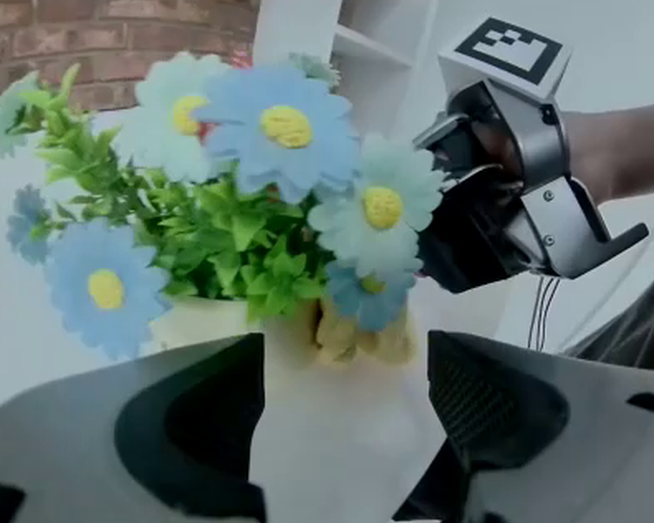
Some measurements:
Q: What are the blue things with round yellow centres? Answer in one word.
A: Flowers
Q: Can you tell if pixel 355,444 is closer to the camera than pixel 530,229? Return a boolean.
A: False
Q: Tell me the distance from the camera to the white flower pot at 331,437. Report lengths in m.
A: 0.143m
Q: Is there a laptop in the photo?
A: No, there isn't.
Q: Would pixel 451,307 be more than 0.1m from the camera in this shot? Return a boolean.
A: True
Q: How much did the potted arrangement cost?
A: The photo can't show what it cost.
Q: Give me the range from the camera to pixel 489,108. Report lengths in m.
A: 0.096m
